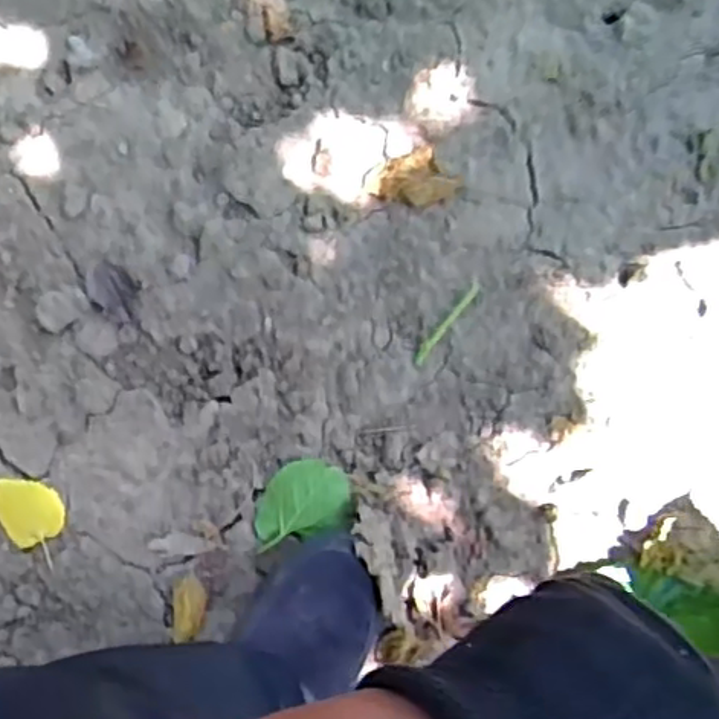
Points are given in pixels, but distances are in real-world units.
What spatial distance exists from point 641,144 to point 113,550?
55.0cm

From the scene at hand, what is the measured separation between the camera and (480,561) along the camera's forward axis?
70.4 centimetres

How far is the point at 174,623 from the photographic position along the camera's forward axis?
0.690 meters

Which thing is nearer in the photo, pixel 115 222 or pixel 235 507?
pixel 235 507

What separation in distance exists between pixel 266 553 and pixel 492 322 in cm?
25.8

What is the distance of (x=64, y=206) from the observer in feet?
2.583

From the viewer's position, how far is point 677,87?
0.835 metres

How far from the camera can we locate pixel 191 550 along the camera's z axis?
0.702 m

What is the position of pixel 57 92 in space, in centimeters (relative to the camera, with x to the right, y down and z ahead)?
(-26.7, -22.9, 81.2)

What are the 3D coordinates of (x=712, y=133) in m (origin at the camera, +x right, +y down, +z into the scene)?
(0.294, -0.183, 0.811)

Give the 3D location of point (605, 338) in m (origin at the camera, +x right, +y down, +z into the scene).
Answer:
(0.193, -0.013, 0.730)

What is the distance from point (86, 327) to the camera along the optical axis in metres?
0.751

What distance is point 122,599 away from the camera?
696mm

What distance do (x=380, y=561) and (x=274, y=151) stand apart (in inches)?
13.87

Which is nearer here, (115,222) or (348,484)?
(348,484)

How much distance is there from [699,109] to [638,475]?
330mm

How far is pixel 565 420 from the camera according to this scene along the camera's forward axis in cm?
70.7

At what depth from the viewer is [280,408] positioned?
0.721 metres

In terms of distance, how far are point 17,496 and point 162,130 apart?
337mm

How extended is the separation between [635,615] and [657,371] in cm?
53.1

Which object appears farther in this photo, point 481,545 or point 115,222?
point 115,222
